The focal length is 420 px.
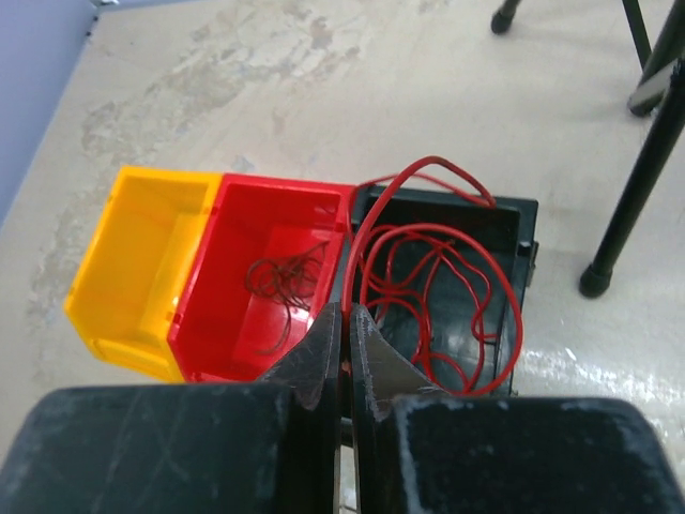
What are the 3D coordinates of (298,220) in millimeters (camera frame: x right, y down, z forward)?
(-47, -38, 373)

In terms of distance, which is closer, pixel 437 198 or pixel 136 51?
pixel 437 198

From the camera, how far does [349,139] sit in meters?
0.412

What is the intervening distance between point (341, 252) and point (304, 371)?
0.676 feet

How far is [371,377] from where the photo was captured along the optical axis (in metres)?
0.082

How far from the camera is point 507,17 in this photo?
372 millimetres

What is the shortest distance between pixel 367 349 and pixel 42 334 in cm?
51.3

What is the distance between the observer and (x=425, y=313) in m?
0.329

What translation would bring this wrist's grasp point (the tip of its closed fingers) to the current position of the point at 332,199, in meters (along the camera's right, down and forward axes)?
(-0.012, -0.065, 0.163)

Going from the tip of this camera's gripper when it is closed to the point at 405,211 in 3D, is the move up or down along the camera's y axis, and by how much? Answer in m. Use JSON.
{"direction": "up", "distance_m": 0.055}

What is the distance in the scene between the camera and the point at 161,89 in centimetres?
53.1

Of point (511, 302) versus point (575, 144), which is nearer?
point (511, 302)

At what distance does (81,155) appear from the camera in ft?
1.781

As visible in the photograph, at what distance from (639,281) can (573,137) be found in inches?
4.96

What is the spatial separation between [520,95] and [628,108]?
0.084m

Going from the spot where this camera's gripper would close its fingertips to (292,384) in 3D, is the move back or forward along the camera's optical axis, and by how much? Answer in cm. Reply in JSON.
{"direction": "back", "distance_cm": 7.1}

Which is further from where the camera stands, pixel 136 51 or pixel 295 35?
pixel 136 51

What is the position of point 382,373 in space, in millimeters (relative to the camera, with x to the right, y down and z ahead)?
(6, 22, 84)

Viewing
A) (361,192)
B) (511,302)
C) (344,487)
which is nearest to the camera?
(344,487)

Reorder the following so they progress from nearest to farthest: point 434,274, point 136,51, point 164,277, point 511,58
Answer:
1. point 434,274
2. point 511,58
3. point 164,277
4. point 136,51

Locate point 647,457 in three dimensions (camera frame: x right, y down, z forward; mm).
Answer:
(22, 14, 30)

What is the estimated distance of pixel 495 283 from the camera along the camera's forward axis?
0.321 meters

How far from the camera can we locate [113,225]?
15.04 inches

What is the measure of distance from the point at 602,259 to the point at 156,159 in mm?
467

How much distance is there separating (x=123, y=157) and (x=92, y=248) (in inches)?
7.58

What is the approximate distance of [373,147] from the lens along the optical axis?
15.74 inches

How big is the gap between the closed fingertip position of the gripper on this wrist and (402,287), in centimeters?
19.5
